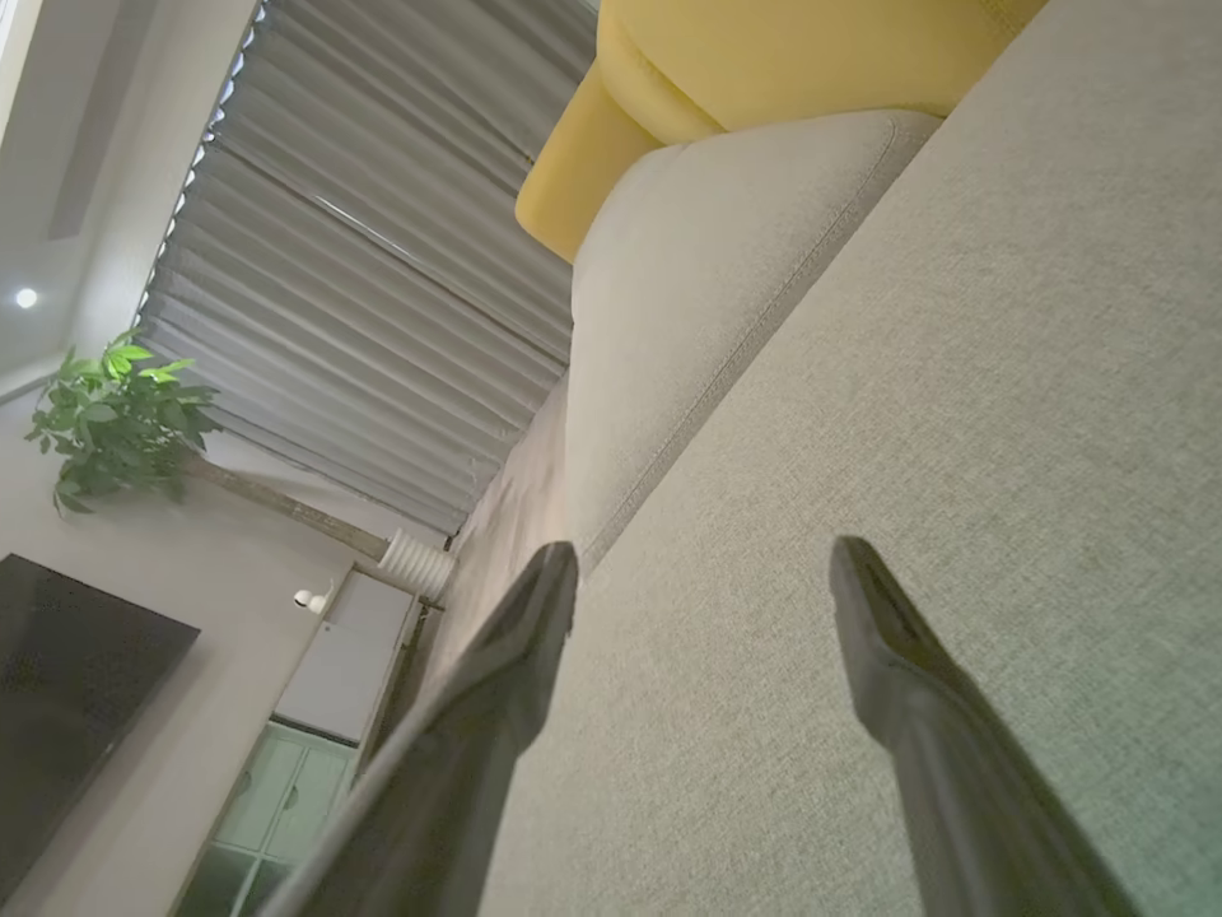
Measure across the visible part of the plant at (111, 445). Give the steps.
Real size ≈ 73.4 cm
Edge pixels: (76, 511), (154, 366)
Size in the image = √((154 − 76)² + (511 − 366)²) = 165 px
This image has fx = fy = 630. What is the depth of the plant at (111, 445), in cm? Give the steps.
Distance from the camera = focal length × real size / size in the image = 630 × 73.4 / 165 = 280.3 cm
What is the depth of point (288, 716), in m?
2.195
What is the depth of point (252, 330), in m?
3.412
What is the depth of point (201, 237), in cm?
316.6
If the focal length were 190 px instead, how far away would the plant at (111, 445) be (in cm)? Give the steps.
Distance from the camera = focal length × real size / size in the image = 190 × 73.4 / 165 = 84.5 cm
